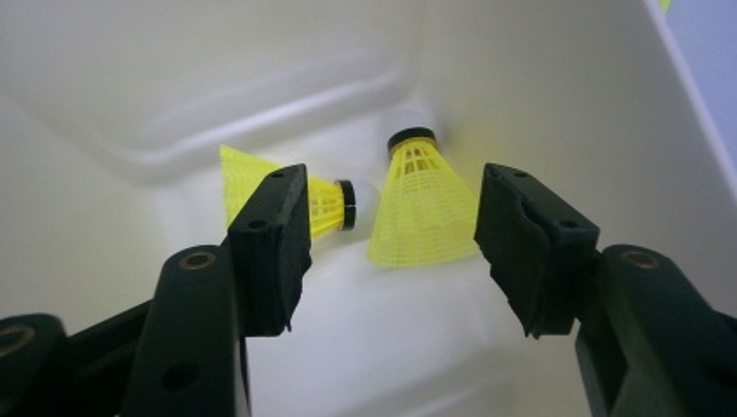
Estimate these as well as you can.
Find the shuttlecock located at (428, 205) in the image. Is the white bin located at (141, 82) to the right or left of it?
left
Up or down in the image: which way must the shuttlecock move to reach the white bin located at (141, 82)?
up
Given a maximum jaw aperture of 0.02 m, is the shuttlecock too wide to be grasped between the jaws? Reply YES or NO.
YES
